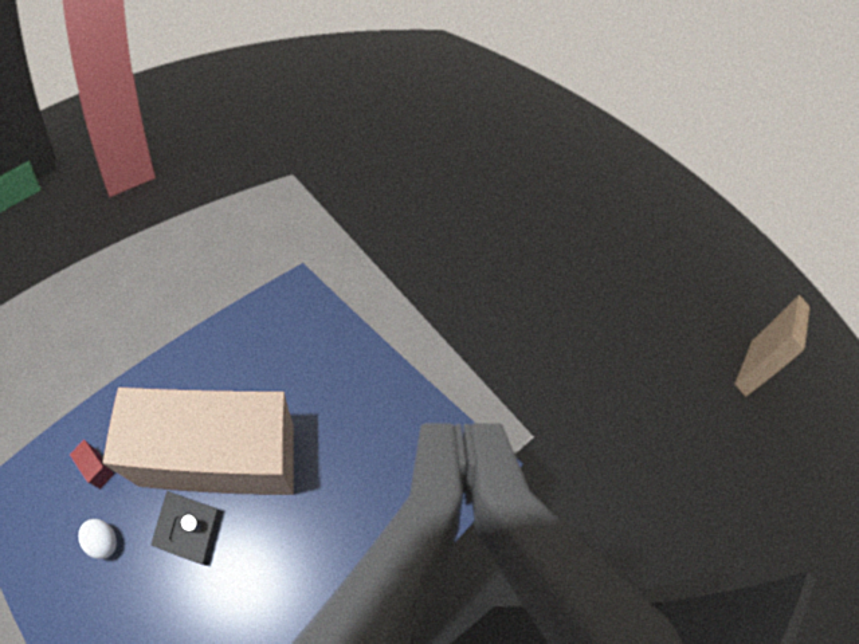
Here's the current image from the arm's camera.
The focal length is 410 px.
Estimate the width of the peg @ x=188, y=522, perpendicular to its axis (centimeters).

1.4

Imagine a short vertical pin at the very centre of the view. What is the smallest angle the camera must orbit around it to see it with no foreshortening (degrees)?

51

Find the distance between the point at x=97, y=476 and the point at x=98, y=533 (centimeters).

6.9

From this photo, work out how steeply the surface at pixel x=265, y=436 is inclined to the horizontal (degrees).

0

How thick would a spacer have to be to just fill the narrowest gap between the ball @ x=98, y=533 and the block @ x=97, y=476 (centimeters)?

4.0

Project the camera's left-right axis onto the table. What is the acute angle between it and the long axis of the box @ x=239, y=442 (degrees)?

8

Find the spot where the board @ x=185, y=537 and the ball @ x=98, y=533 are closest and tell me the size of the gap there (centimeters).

4.4

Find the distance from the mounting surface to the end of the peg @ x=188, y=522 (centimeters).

2.4

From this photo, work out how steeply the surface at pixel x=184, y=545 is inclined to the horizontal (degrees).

1

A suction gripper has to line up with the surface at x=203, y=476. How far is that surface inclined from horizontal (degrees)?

89

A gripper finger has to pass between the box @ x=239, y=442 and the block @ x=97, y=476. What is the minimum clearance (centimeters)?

3.5

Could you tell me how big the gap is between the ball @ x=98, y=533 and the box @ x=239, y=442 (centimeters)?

5.6

